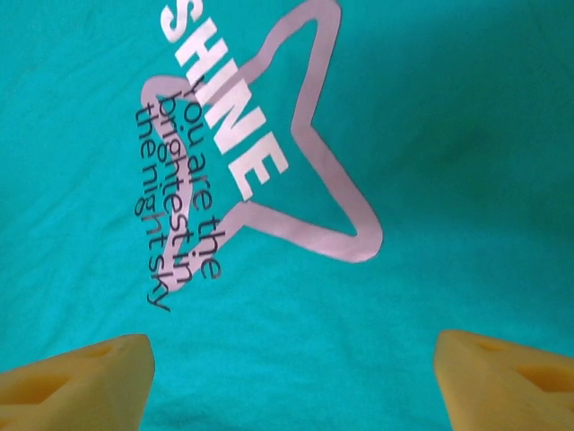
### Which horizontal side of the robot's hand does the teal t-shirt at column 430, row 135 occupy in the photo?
right

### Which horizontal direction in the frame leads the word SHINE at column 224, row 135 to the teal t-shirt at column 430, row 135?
right

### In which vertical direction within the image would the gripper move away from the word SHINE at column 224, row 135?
down

